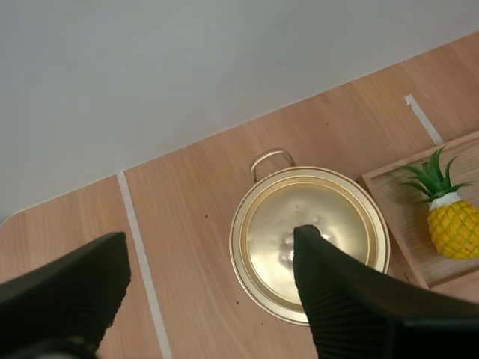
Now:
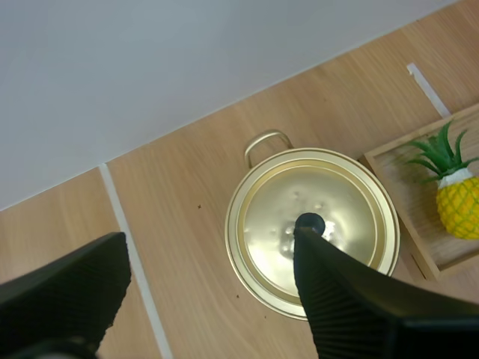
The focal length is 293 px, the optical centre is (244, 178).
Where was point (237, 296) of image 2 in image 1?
[237, 303]
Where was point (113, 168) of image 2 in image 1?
[129, 176]
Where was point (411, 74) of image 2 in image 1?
[408, 104]
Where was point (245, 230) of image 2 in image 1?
[248, 238]
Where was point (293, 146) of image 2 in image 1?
[295, 164]
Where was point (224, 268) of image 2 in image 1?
[226, 274]
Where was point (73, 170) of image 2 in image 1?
[93, 176]
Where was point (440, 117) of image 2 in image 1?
[434, 145]
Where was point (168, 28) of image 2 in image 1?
[190, 56]
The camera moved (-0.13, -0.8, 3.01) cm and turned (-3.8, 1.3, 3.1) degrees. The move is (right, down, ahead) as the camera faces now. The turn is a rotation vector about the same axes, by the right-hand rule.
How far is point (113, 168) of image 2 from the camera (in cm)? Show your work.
In image 1: (129, 176)
Lens distortion: small
With the camera's turn undone = (129, 176) rotated by (3.8, -1.3, -3.1) degrees = (121, 163)
Shift in x = 121 - 113 = 8 px, too small to triangulate
Estimated depth ≈ 40.7 cm
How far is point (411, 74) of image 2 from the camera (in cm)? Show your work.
In image 1: (408, 104)
Lens distortion: small
With the camera's turn undone = (408, 104) rotated by (3.8, -1.3, -3.1) degrees = (398, 75)
Shift in x = 398 - 411 = -13 px
Pixels from centre = 398 - 244 = 154 px
Depth = (focal length * move right - pixels from centre * move ahead) / shift = (293 * (-0.13) - 154 * 3.01) / (-13) = (-38.09 - 463.54) / (-13) = -501.63 / (-13) = 38.6 cm
